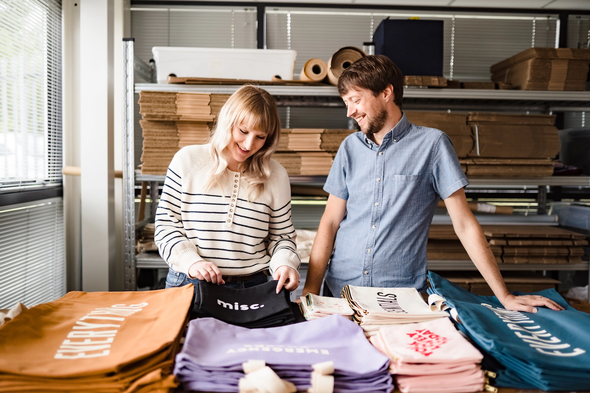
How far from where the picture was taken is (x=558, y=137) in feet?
8.14

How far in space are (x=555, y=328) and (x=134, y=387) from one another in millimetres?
935

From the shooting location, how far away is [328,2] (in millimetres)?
3021

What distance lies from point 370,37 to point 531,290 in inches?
86.3

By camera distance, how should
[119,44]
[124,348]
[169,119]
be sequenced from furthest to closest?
[119,44] → [169,119] → [124,348]

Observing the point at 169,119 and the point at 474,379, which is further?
the point at 169,119

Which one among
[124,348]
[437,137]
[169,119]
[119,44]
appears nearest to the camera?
[124,348]

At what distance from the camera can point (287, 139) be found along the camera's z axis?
7.83 feet

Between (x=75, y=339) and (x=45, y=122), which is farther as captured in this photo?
(x=45, y=122)

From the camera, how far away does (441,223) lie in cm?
261

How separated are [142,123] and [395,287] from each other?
5.87 ft

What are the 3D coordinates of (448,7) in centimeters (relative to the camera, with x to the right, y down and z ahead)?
(123, -151, 307)

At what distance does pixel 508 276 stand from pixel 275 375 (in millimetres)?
2450

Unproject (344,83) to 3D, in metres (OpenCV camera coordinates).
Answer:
(0.18, -0.41, 1.40)

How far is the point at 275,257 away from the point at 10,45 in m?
1.90

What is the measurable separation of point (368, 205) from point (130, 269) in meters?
1.66

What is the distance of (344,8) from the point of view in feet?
10.0

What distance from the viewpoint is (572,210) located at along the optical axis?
267 cm

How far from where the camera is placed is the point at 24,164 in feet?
7.16

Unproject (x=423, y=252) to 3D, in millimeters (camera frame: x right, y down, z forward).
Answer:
(475, 207, 1425)

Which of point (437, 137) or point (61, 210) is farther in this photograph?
point (61, 210)

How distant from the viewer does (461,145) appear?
2.44 meters

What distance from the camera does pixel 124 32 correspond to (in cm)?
285
